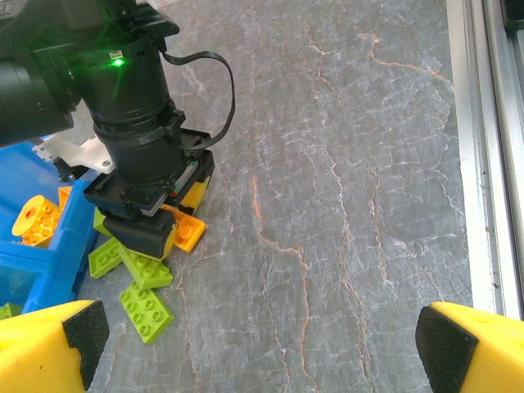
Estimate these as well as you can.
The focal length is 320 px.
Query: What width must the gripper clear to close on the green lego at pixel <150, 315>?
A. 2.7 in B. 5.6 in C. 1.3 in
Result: C
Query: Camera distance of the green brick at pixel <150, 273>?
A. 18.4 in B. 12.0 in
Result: B
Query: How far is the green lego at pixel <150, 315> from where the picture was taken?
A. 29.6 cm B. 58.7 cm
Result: A
